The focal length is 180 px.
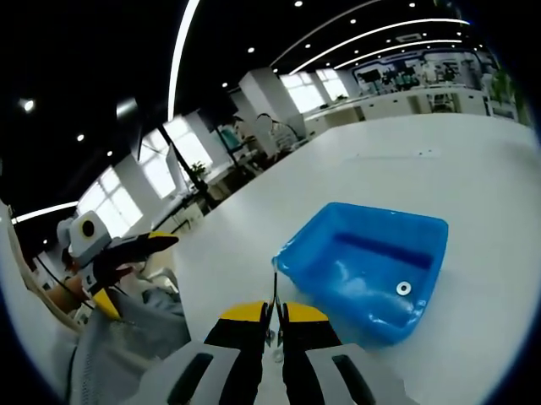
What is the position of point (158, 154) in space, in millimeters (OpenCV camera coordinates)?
(-2752, -1492, 3474)

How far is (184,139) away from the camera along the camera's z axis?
3.751m

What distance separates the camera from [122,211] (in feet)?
10.433

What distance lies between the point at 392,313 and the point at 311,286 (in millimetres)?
89

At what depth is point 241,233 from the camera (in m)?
0.431

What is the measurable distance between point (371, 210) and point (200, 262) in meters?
0.387

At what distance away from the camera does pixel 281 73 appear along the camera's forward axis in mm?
4189

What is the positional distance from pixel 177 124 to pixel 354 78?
6.647 metres

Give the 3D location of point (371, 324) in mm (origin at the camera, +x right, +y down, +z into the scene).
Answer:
(79, 86, 108)

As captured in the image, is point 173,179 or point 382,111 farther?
point 382,111

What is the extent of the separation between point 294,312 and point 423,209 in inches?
9.88

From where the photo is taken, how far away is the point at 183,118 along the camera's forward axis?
363.1 cm

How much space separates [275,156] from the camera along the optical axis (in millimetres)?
2241

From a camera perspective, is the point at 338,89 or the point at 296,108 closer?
the point at 296,108

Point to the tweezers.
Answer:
(275, 291)

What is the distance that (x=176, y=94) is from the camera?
106.89 inches

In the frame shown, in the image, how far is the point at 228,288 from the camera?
0.281 metres

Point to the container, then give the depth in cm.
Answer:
(372, 254), 19.6 cm

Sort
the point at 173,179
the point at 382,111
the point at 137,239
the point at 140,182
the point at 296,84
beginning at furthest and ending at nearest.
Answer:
the point at 296,84 → the point at 140,182 → the point at 382,111 → the point at 173,179 → the point at 137,239
